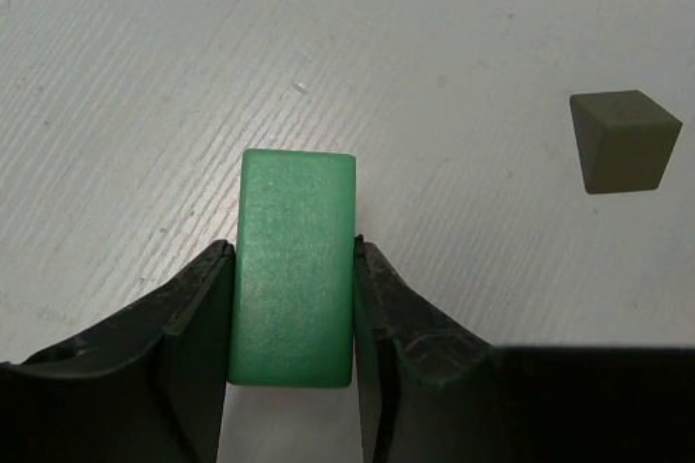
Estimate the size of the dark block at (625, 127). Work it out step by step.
Actual size: about 3.9 cm
Opposite edges: (623, 90), (631, 190)
Apparent size = sqrt((631 - 623)^2 + (190 - 90)^2) = 100 px
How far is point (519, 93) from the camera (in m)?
0.21
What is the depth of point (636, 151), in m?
0.20
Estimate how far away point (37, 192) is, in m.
0.20
